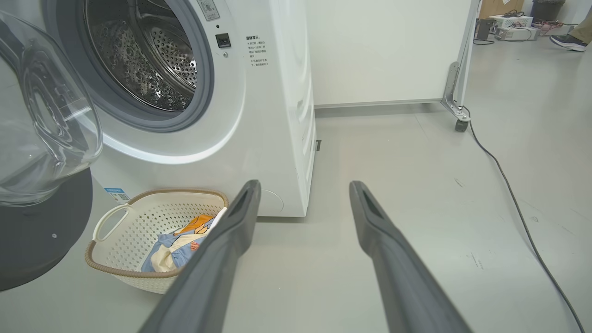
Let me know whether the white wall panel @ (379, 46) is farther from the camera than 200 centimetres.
no

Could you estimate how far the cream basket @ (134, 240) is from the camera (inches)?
about 22.4 inches

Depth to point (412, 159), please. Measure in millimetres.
about 789 millimetres

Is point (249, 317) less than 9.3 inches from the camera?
no

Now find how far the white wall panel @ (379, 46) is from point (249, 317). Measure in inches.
about 39.0 inches

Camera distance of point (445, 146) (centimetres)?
about 82.3 centimetres

